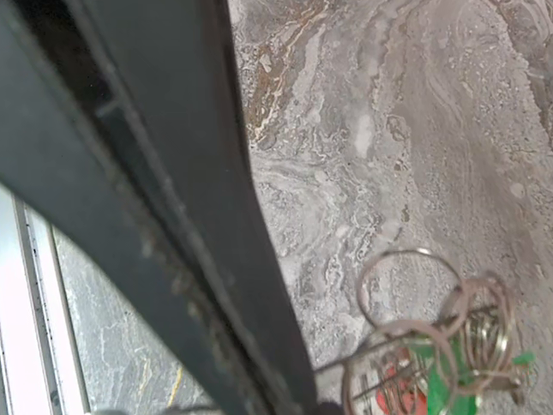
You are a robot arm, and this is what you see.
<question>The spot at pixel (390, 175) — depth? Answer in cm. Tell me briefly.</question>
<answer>41.2 centimetres.</answer>
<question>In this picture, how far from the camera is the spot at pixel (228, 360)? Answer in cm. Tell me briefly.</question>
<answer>Its depth is about 8.0 centimetres.</answer>
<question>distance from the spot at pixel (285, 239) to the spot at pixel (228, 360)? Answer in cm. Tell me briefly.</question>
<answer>My estimate is 32.2 centimetres.</answer>
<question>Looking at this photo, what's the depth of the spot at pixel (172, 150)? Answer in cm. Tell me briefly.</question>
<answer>It's about 7.2 centimetres away.</answer>
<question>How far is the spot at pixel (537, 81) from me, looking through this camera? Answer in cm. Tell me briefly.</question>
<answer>43.0 centimetres or so.</answer>
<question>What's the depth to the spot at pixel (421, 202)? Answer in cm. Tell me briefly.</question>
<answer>Its depth is about 40.4 centimetres.</answer>
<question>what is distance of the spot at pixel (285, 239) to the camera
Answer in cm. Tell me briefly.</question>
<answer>The spot at pixel (285, 239) sits about 40.1 centimetres away.</answer>
